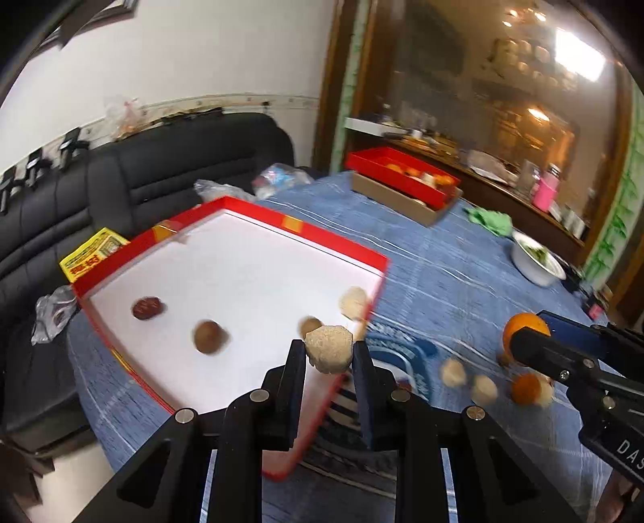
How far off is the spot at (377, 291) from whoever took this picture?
~247 millimeters

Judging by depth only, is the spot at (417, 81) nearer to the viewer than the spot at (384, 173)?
no

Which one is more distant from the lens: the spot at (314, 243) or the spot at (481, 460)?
the spot at (314, 243)

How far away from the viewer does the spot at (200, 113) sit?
~897 millimeters

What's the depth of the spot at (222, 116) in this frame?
~936 millimeters

